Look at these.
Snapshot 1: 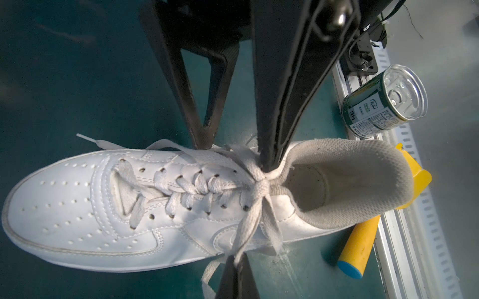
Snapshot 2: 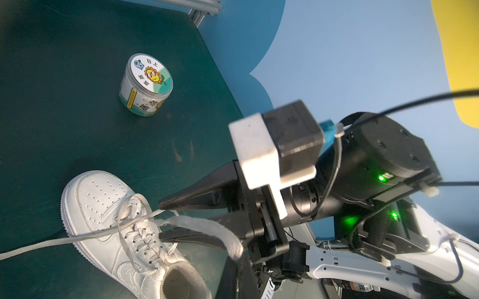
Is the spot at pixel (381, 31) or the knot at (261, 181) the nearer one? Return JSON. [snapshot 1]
{"value": "knot at (261, 181)"}
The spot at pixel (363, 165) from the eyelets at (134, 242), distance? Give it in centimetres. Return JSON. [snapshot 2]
{"value_cm": 29.4}
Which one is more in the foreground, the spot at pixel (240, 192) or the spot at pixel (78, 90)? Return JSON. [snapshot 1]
{"value": "spot at pixel (240, 192)"}
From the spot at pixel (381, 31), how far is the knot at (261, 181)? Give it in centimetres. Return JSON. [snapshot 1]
{"value_cm": 40.2}
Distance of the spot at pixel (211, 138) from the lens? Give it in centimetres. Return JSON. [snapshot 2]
{"value_cm": 50.1}
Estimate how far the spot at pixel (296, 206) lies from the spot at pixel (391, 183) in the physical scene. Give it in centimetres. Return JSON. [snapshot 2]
{"value_cm": 7.3}
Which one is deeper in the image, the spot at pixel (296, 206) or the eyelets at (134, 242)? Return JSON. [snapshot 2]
{"value": "eyelets at (134, 242)"}
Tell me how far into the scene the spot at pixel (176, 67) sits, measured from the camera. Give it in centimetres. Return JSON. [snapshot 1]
{"value_cm": 10.0}
